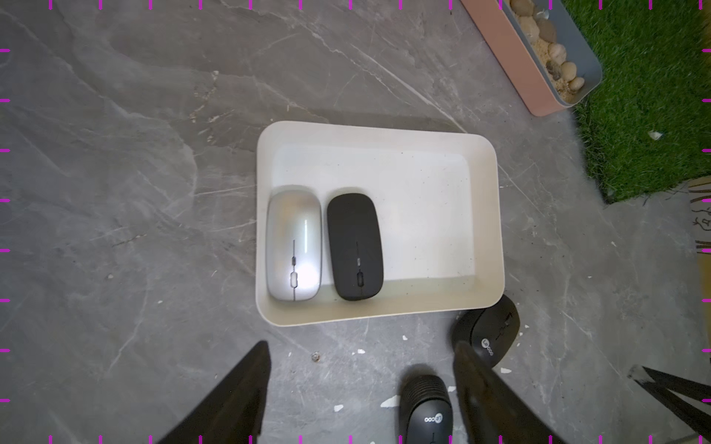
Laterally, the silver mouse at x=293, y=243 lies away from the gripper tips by 6.3 centimeters to the left.
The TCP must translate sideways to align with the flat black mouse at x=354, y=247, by 0.2 centimeters to the left.
